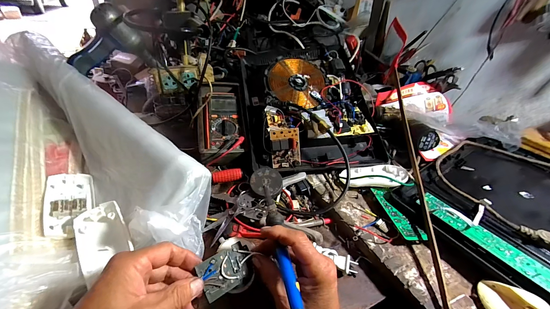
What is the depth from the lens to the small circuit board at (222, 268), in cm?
27.5
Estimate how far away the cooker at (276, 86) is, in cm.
55.3
